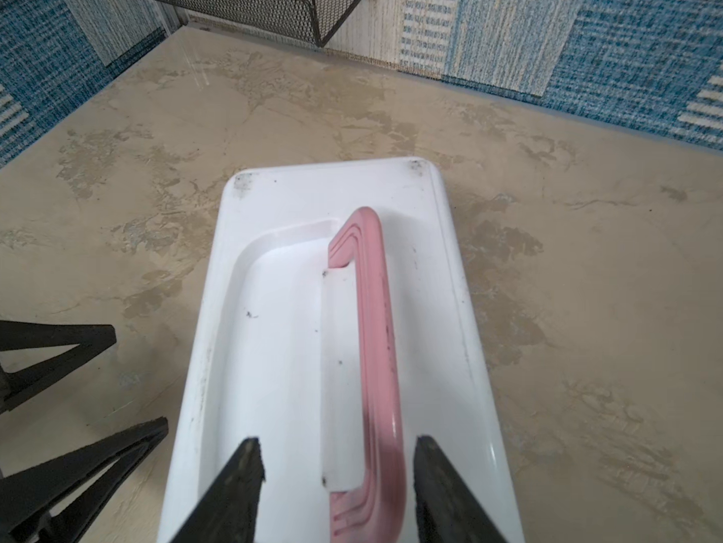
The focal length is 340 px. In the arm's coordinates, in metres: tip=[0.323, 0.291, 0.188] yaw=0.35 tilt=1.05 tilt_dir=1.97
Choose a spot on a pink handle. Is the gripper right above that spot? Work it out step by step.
Pink handle: pixel (375, 335)
Where the gripper would land: (345, 475)
Gap right in the picture ≈ 0.014 m
Gap up in the picture ≈ 0.039 m
Picture right, in the arm's axes = (cos(yaw), sin(yaw)) = (cos(0.35), sin(0.35)) = (0.939, 0.343)
Picture up, in the arm's axes = (-sin(yaw), cos(yaw)) = (-0.343, 0.939)
Move = gap right * picture right + gap up * picture up = 0.014 * (0.939, 0.343) + 0.039 * (-0.343, 0.939) = (0.000, 0.041) m
New position = tip + move = (0.323, 0.291) + (0.000, 0.041) = (0.323, 0.332) m
Length of the move = sqrt(0.000^2 + 0.041^2) = 0.041 m
Lined up (within 0.02 m)? 0.041 >= 0.02, so no
